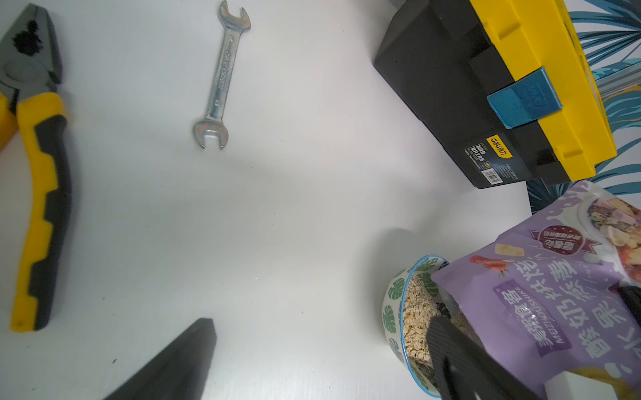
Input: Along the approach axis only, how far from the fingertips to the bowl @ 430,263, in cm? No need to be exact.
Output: Estimated 13 centimeters.
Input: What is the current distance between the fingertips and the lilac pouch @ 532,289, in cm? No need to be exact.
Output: Around 23 centimeters, I'd say.
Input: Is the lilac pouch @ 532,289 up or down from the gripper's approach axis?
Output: For pointing at the lilac pouch @ 532,289, the required vertical shift in the gripper frame is down.
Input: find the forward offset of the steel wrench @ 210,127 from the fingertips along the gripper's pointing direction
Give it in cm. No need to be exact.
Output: The steel wrench @ 210,127 is 13 centimeters ahead.
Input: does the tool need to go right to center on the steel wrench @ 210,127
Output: nope
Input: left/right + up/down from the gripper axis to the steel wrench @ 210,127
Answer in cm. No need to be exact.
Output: Move the gripper 9 centimeters to the left and 5 centimeters up.
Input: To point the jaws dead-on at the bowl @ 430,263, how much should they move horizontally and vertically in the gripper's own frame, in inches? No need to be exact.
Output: The in-plane displacement from the gripper axis to the bowl @ 430,263 amounts to 5 inches to the right and 3 inches down.
